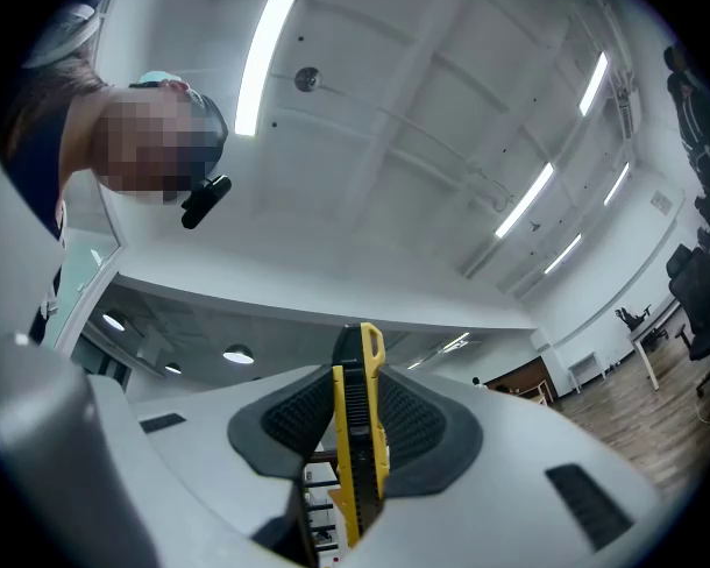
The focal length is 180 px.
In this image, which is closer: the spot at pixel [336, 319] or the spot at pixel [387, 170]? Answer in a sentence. The nearer one is the spot at pixel [336, 319].
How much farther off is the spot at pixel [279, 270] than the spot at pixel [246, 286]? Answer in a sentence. It's 0.29 metres deeper.
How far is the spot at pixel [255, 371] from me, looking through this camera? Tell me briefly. Close to 5.67 metres.
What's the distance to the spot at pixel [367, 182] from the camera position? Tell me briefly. Close to 2.33 metres.
